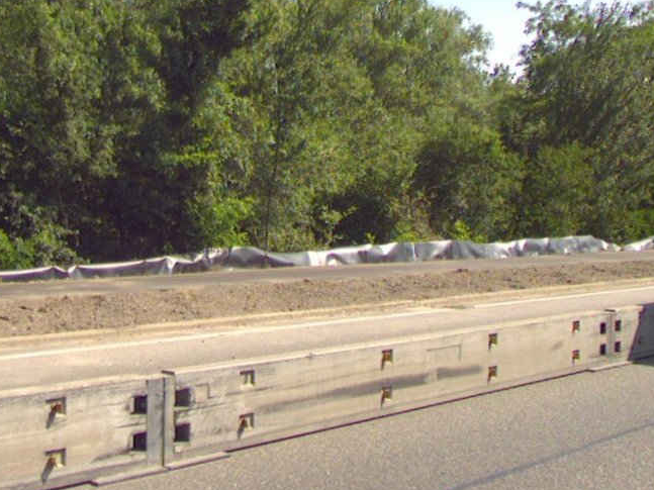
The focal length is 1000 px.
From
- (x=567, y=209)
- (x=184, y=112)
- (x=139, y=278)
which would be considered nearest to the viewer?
(x=139, y=278)

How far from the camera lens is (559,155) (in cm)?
3650

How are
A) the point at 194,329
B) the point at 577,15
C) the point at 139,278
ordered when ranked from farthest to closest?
the point at 577,15
the point at 139,278
the point at 194,329

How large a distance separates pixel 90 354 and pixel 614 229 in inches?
1250

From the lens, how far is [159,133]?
2000 cm

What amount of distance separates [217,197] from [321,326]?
27.6 ft

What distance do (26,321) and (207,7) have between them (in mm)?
11044

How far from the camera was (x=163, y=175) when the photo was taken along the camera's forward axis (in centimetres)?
2091

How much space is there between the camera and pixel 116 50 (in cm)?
2056

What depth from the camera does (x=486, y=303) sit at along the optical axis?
1652 cm

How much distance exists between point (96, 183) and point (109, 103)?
1708mm

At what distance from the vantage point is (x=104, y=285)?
14.5 meters

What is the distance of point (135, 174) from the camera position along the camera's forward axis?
65.3ft

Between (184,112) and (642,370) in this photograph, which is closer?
(642,370)

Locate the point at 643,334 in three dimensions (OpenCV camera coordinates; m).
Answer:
(3.09, 0.85, 10.91)

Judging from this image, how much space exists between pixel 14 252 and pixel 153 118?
14.6ft

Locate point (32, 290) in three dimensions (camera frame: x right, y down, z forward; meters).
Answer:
(-4.07, 0.62, 13.46)

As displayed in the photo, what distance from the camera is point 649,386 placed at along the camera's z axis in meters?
9.19

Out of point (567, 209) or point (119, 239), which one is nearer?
point (119, 239)

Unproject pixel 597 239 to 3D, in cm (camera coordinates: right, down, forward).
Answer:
(831, -20, 3396)

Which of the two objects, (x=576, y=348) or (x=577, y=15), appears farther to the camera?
(x=577, y=15)

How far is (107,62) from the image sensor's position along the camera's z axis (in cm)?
1962

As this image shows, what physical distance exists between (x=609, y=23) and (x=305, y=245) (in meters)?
18.0
